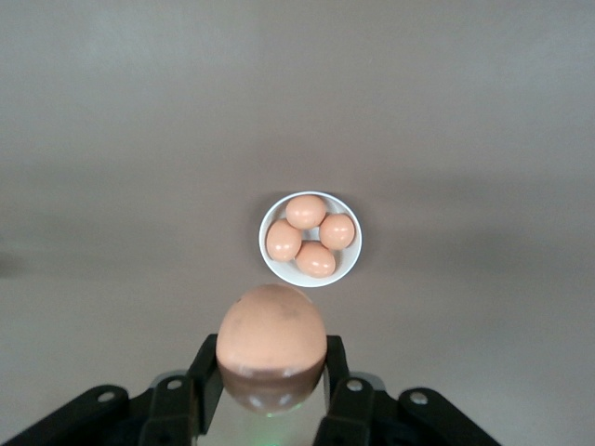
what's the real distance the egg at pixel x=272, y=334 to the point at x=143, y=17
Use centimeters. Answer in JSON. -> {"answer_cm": 40.1}
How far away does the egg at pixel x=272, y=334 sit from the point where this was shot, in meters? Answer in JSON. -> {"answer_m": 0.137}
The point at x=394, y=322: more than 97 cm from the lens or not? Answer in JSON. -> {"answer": false}
